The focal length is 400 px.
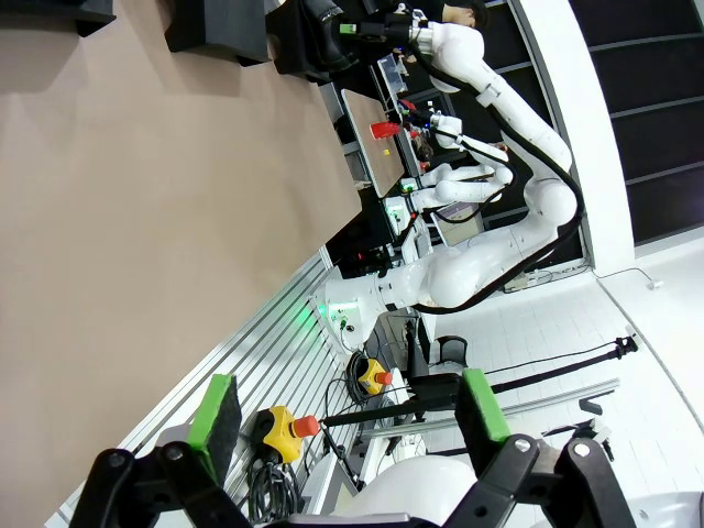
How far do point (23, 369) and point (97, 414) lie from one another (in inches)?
3.03

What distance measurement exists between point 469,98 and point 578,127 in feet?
4.038

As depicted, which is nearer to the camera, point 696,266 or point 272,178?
point 272,178

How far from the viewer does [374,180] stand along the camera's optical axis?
193.8cm

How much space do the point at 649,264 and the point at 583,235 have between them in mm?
824

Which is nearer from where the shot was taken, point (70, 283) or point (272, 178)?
point (70, 283)

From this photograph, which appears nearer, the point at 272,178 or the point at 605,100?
the point at 272,178

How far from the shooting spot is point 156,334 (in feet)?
1.200

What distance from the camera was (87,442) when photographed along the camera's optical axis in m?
0.252

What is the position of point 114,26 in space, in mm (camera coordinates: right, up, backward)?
(-297, 306, -371)

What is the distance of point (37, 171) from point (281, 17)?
0.737 meters

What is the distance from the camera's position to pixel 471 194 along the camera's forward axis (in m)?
1.947

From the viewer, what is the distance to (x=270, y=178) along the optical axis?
0.686m

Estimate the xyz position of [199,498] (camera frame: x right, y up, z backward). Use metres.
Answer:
(-0.035, -0.053, -0.078)

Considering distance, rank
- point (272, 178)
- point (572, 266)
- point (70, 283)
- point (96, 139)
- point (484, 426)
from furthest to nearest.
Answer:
point (572, 266)
point (272, 178)
point (96, 139)
point (70, 283)
point (484, 426)

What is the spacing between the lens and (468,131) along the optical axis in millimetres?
4111

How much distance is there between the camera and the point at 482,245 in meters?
0.935

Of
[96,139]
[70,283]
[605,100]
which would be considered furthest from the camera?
[605,100]

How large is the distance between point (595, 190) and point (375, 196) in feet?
9.479

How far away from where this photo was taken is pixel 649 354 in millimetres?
2369

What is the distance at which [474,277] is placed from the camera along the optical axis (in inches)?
36.23

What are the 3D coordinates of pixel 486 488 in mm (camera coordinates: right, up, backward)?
(32, -53, -82)

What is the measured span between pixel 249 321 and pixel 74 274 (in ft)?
1.557
